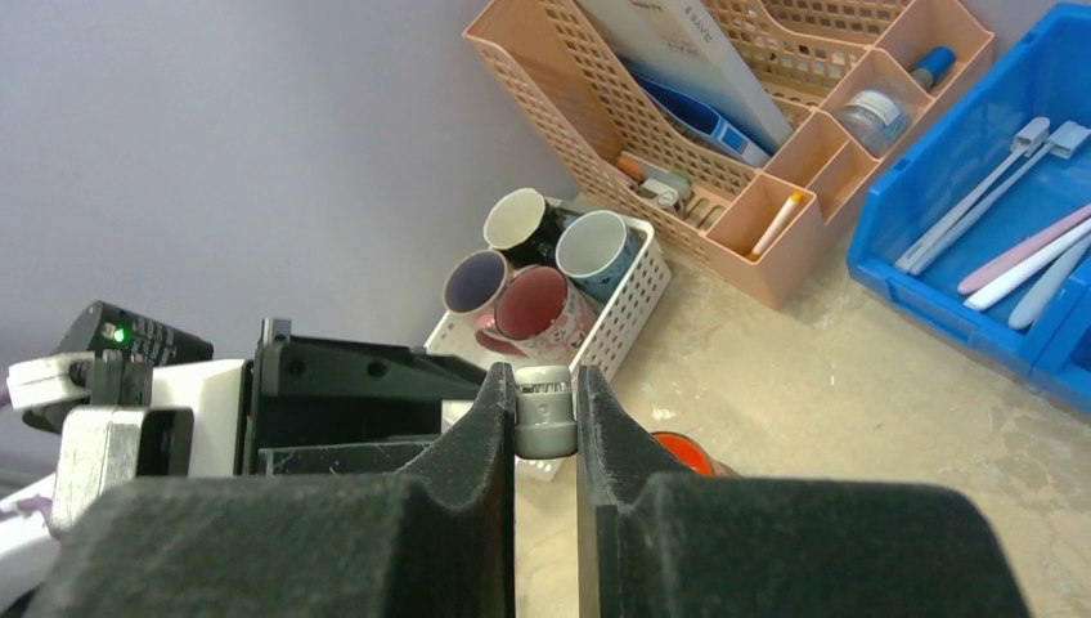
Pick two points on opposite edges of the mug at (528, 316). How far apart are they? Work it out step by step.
True size ≈ 10.0 cm
Edges: (502, 293), (573, 356)
Size in the image = √((573 - 502)² + (356 - 293)²) = 95 px
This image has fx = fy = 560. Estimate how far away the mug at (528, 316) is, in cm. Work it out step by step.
Depth = focal length · true size / size in the image = 560 · 10.0 / 95 = 58.9 cm
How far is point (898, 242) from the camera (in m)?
0.48
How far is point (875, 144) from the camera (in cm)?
51.2
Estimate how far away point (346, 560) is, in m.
0.03
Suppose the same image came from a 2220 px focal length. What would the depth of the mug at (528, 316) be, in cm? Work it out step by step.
Depth = focal length · true size / size in the image = 2220 · 10.0 / 95 = 233.7 cm
